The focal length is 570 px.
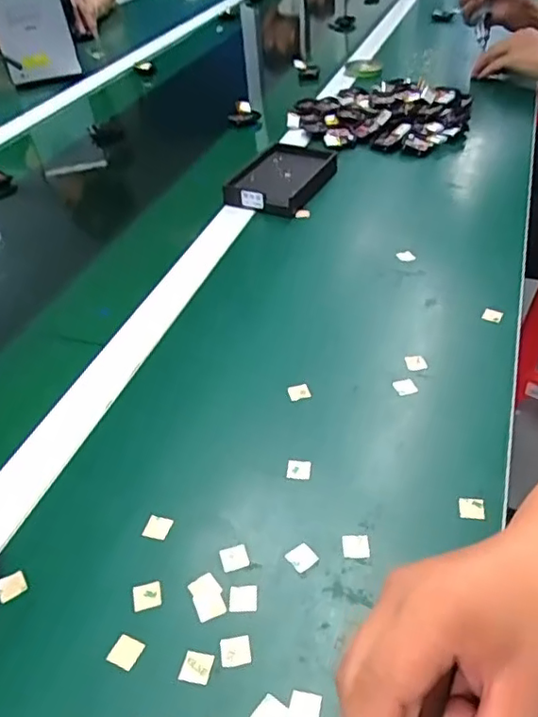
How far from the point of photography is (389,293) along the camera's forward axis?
55.0 centimetres

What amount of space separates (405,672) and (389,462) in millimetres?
196

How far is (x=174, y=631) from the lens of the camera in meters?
0.310

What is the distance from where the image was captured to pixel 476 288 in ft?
1.798

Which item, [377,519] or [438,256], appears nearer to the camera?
[377,519]

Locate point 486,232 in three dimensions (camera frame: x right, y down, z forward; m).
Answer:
(0.244, -0.139, 0.647)

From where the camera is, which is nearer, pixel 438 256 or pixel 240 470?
pixel 240 470

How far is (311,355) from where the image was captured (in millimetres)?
477

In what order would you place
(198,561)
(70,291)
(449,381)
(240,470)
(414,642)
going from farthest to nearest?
(70,291) > (449,381) > (240,470) > (198,561) > (414,642)

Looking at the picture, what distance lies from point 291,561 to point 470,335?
0.268 metres

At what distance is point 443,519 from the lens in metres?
0.350

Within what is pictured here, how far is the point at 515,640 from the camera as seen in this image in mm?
215

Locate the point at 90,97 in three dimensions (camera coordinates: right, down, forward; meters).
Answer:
(-0.324, -0.472, 1.142)

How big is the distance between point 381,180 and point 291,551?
1.747 feet

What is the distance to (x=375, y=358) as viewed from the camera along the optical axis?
1.567 ft

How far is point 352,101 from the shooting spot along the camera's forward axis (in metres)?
0.886

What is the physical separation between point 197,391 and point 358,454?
14.4cm

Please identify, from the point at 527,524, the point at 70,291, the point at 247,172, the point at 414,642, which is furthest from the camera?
the point at 247,172

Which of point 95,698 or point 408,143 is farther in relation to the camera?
point 408,143

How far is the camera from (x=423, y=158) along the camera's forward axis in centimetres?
77.5

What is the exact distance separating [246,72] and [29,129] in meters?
0.871

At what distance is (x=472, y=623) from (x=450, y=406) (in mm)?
234

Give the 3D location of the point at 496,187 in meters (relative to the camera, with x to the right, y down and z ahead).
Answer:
(0.287, -0.212, 0.730)
